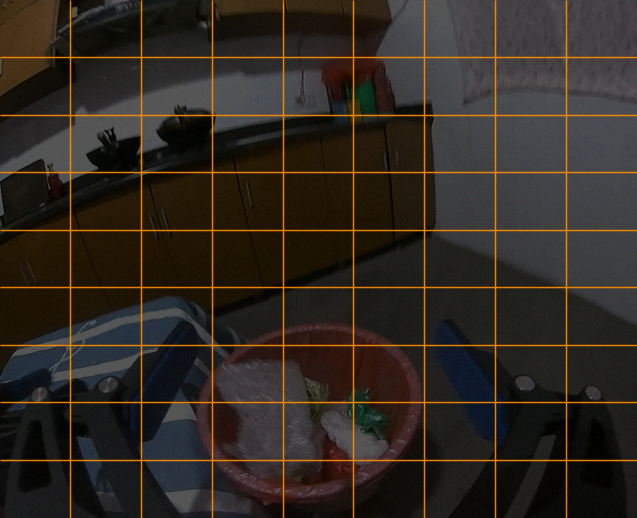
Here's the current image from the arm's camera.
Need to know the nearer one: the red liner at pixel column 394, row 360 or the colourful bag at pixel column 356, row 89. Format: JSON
{"result": "red liner"}
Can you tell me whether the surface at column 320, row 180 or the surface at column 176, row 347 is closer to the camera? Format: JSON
{"result": "surface at column 176, row 347"}
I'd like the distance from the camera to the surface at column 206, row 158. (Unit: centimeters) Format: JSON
{"result_cm": 105.0}
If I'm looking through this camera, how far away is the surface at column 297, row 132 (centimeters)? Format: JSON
{"result_cm": 117.8}
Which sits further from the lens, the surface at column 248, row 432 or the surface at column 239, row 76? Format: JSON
{"result": "surface at column 239, row 76"}
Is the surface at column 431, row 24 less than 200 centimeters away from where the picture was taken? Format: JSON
{"result": true}
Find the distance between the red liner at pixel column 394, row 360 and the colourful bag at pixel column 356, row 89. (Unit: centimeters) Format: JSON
{"result_cm": 170.4}
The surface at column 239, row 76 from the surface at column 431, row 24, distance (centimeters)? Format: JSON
{"result_cm": 119.0}
